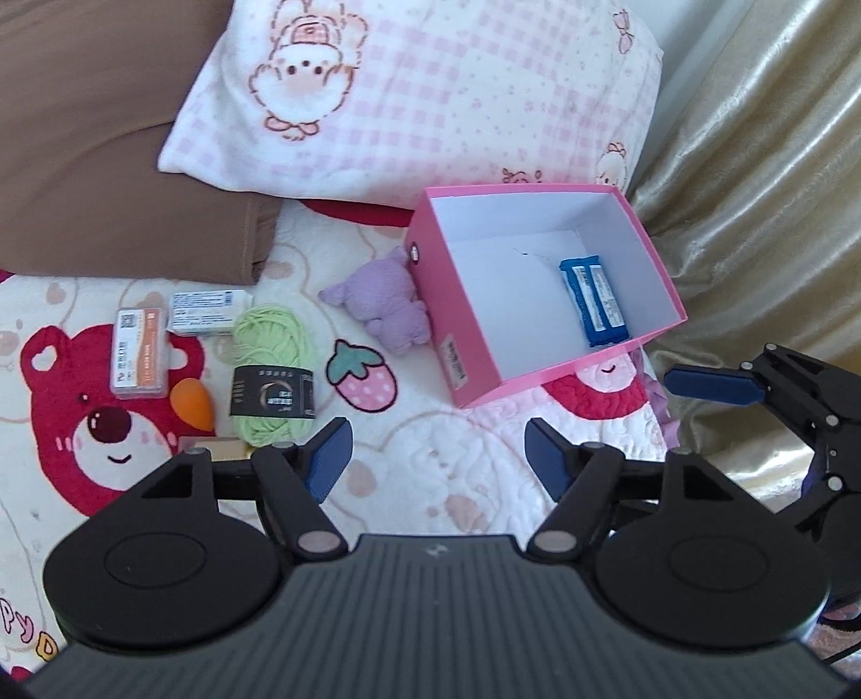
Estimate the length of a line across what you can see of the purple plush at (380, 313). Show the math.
Actual span ~ 9.6 cm
Opposite edges: (359, 268), (400, 353)
Apparent span = sqrt((400 - 359)**2 + (353 - 268)**2) = 94 px
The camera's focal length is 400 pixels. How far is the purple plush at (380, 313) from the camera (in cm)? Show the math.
Distance = focal length * actual span / apparent span = 400 * 9.6 / 94 = 40.9 cm
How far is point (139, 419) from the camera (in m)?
0.30
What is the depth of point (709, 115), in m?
0.51
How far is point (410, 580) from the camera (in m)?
0.05
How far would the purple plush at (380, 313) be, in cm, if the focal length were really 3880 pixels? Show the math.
Distance = focal length * actual span / apparent span = 3880 * 9.6 / 94 = 396.3 cm
